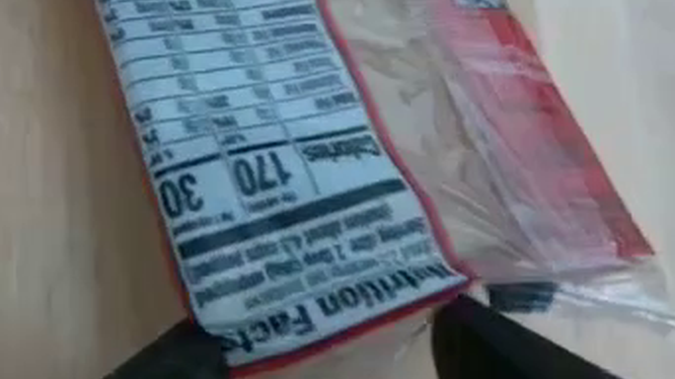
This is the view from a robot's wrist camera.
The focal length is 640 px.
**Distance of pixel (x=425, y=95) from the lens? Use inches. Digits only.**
5.1

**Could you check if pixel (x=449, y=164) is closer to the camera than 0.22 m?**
yes

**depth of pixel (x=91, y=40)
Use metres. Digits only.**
0.125

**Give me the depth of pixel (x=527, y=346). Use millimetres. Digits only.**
85

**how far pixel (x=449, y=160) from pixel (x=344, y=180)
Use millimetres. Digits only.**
26

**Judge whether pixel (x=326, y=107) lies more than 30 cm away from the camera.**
no

